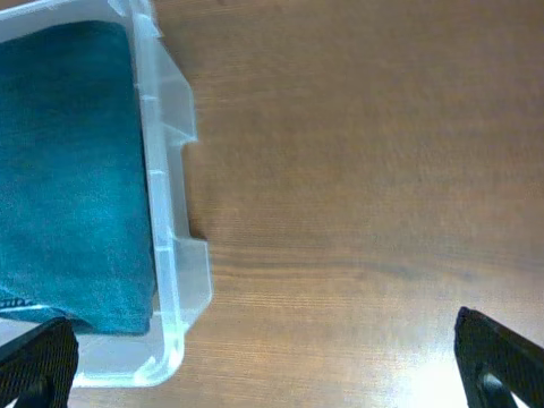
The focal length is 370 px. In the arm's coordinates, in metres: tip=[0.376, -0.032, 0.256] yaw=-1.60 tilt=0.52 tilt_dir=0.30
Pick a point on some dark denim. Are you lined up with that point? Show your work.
Dark denim: pixel (37, 170)
Spot straight below the gripper: (300, 256)
Error right in the picture ≈ -0.188 m
Error up in the picture ≈ 0.069 m
Picture right, in the arm's axes = (cos(yaw), sin(yaw)) = (cos(-1.60), sin(-1.60)) = (-0.029, -1.000)
Picture up, in the arm's axes = (-sin(yaw), cos(yaw)) = (1.000, -0.029)
Move = error right · picture right + error up · picture up = -0.188 · (-0.029, -1.000) + 0.069 · (1.000, -0.029) = (0.074, 0.186) m
New position = tip + move = (0.376, -0.032) + (0.074, 0.186) = (0.450, 0.154) m
Length of the move = √(0.074² + 0.186²) = 0.200 m
Lined up (within 0.02 m)? 0.200 ≥ 0.02, so no
